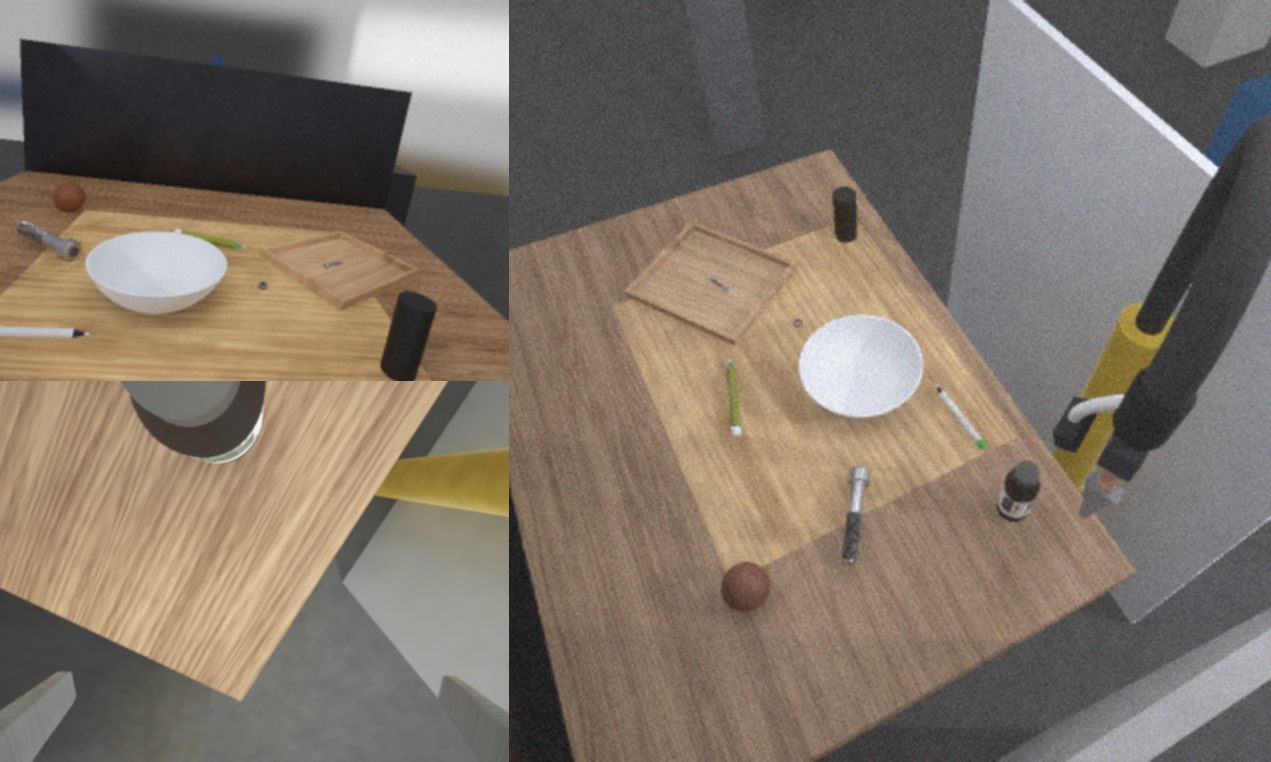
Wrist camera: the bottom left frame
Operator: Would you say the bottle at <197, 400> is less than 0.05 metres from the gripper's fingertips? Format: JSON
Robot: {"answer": false}
